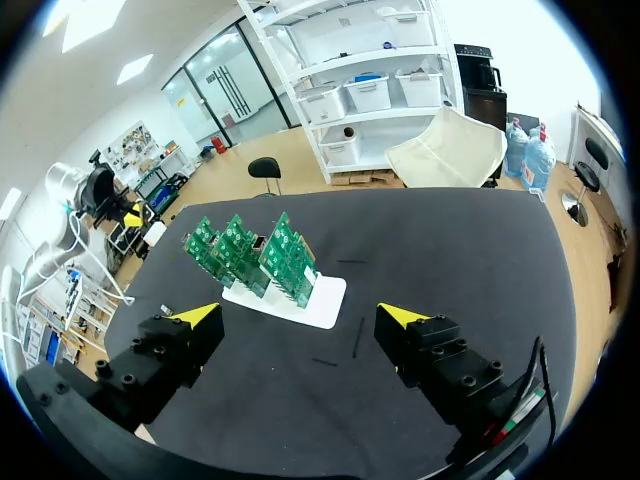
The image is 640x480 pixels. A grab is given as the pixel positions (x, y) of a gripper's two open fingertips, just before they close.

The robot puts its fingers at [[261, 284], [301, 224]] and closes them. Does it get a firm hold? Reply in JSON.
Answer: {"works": true}

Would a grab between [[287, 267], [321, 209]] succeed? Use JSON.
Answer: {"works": false, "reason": "slips"}

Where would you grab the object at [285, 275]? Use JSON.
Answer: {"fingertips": [[266, 286], [297, 224]]}

